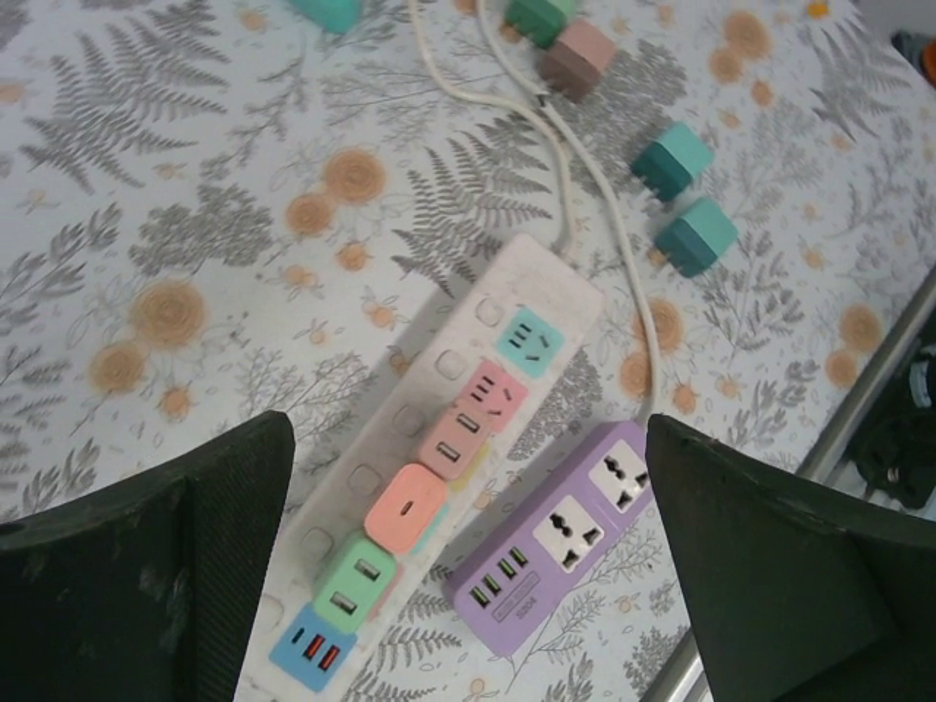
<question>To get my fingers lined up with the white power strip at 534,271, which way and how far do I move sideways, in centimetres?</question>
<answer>I'd say 4.2 centimetres right.</answer>
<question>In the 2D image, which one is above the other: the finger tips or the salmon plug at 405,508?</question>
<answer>In the 2D image, the finger tips are above the salmon plug at 405,508.</answer>
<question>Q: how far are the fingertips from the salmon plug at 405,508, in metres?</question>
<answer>Close to 0.150 metres.</answer>
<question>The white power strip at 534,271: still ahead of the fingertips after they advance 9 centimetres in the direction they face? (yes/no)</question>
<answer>yes</answer>
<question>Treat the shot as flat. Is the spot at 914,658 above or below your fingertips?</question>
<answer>In the shot, the spot at 914,658 is below the fingertips.</answer>
